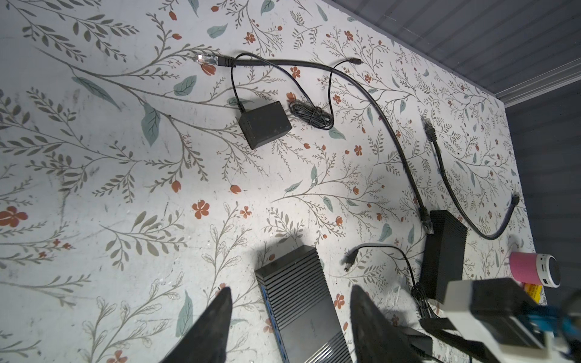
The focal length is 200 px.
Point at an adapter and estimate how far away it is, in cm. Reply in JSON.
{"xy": [265, 124], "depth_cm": 22.5}
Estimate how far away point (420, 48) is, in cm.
48.3
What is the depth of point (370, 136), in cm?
33.6
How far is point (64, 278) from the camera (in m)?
0.156
